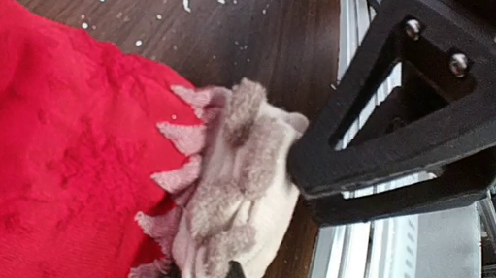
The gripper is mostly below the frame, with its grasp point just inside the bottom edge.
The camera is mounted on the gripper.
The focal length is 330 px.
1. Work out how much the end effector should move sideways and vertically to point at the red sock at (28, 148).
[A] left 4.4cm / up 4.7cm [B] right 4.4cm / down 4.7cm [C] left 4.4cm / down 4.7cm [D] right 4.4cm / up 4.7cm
A
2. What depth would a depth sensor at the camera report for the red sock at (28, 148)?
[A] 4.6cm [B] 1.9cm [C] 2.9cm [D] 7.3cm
D
